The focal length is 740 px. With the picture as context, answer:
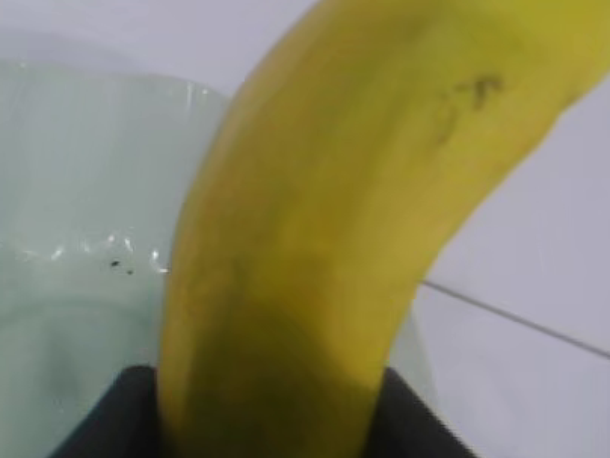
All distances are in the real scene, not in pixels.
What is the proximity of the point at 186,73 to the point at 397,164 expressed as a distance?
0.218 m

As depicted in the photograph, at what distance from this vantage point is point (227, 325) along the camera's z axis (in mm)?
92

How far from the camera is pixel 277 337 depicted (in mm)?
91

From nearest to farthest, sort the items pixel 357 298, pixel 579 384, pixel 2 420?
pixel 357 298 → pixel 2 420 → pixel 579 384

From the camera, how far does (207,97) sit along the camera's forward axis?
0.249 m

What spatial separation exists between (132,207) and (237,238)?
16.5 cm

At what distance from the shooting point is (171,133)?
9.74 inches

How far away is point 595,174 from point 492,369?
147 mm

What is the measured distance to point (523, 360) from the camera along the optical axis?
35.7cm

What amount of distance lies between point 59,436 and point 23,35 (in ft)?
0.459

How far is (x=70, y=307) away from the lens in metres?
0.237

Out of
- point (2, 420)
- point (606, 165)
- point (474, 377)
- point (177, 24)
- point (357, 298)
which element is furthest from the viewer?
point (606, 165)

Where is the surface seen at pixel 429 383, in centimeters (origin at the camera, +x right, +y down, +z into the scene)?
(5.2, 6.5, 32.1)

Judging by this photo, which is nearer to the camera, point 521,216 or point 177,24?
point 177,24

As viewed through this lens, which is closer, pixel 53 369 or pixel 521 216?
pixel 53 369

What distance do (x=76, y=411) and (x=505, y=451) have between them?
0.193 m

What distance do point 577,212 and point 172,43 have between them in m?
0.238

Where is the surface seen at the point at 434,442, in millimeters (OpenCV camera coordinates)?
(16, 26, 94)

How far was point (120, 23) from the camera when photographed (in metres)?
0.284

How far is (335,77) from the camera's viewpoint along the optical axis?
0.303 ft

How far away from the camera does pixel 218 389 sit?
0.307 ft

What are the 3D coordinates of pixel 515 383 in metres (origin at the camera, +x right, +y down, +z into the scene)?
(0.095, 0.070, 0.350)

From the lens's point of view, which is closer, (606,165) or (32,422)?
(32,422)
